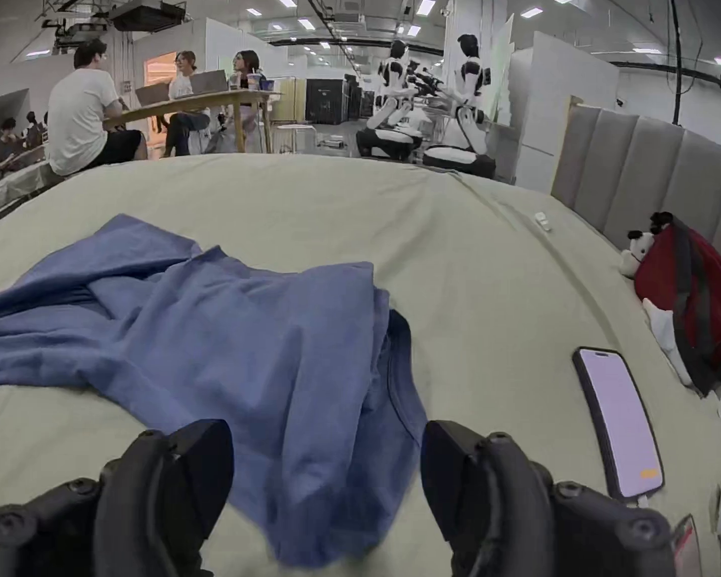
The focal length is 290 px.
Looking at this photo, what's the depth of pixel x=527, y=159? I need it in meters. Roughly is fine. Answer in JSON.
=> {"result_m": 2.37}
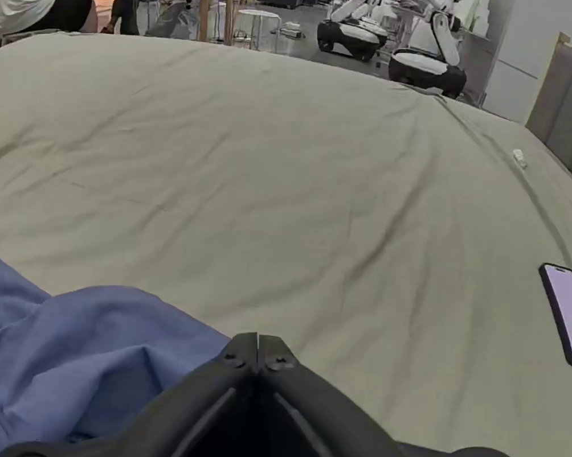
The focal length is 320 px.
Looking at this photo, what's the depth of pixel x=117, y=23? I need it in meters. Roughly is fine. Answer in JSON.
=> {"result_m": 2.10}
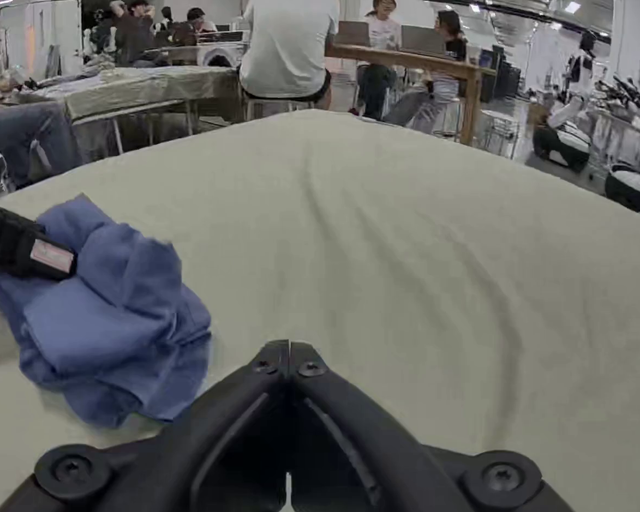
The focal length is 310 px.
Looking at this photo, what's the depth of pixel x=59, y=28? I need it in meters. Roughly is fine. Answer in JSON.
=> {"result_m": 3.06}
